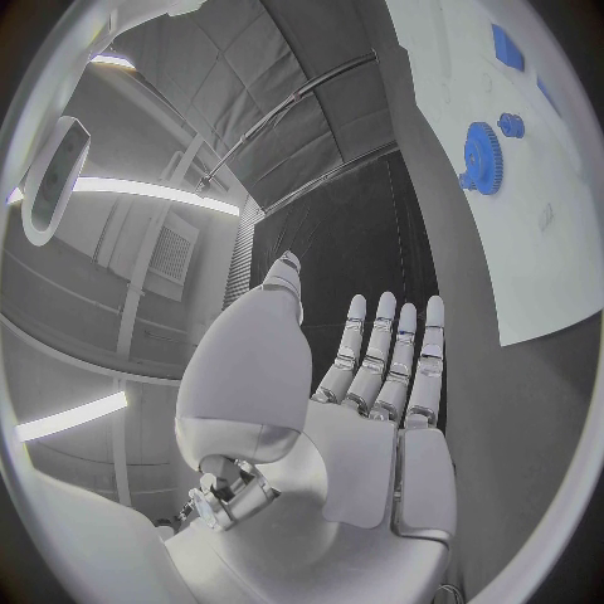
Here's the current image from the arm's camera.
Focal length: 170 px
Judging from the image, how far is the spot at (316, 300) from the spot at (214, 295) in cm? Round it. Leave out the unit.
123
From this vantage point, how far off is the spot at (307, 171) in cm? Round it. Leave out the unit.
110
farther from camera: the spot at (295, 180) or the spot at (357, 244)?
spot at (295, 180)
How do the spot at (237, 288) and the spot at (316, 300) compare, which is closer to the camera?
spot at (316, 300)
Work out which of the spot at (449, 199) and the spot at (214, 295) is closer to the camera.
spot at (449, 199)
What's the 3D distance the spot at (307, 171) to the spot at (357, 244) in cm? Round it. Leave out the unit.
64
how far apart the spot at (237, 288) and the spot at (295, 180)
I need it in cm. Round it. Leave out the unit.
83
